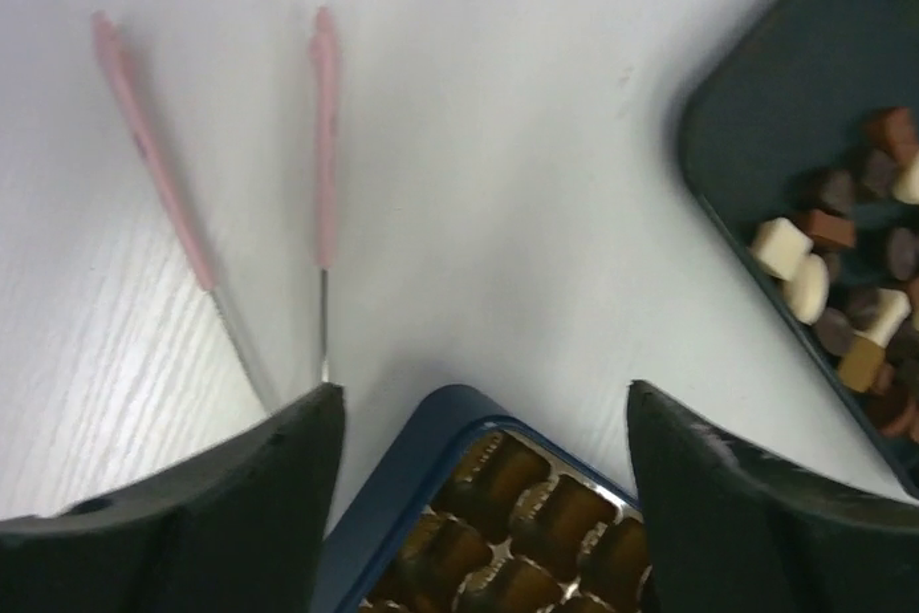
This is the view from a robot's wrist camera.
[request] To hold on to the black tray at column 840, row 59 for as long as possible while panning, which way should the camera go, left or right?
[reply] right
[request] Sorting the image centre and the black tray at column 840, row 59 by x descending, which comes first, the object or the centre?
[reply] the object
